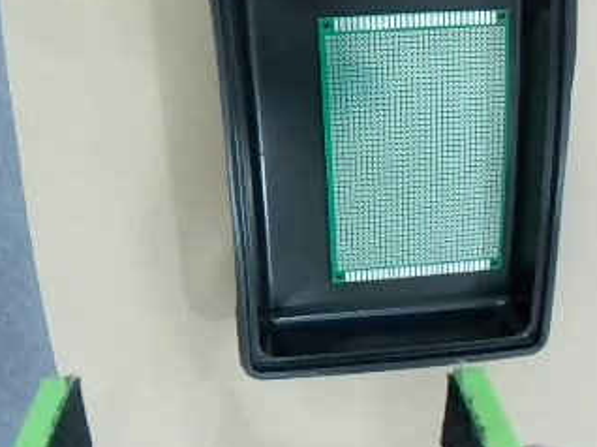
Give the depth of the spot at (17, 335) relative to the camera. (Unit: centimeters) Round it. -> 134
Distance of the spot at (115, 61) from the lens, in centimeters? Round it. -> 26
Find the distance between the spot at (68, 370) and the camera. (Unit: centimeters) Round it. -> 33
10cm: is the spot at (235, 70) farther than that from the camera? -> Yes.
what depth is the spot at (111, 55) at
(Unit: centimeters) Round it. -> 26
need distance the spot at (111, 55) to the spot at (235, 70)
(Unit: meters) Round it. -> 0.06
